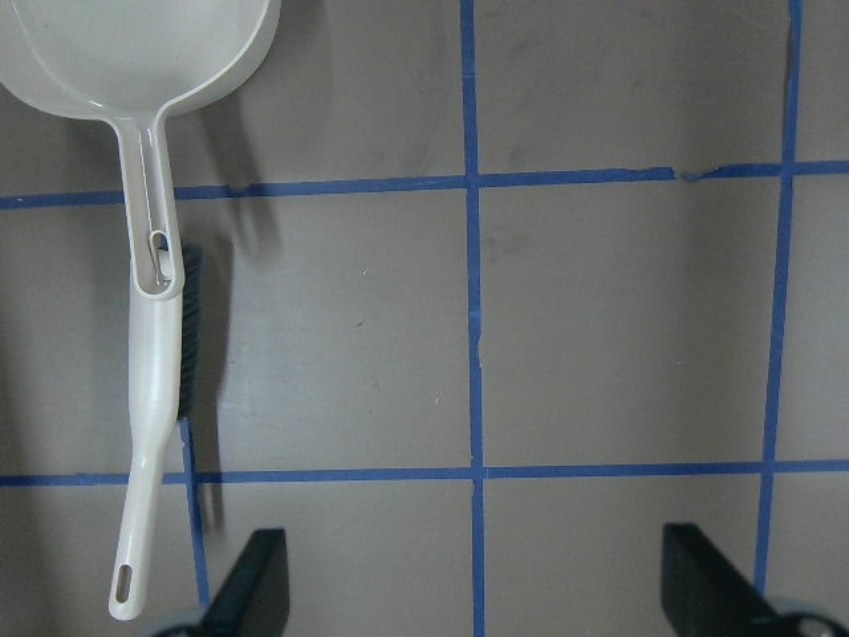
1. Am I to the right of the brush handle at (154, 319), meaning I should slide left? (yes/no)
yes
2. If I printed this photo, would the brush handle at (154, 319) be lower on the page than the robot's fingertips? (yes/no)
no
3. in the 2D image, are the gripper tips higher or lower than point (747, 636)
higher
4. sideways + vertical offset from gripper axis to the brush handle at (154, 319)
left 21.1 cm; up 2.9 cm
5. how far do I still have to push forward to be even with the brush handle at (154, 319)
about 28.5 cm
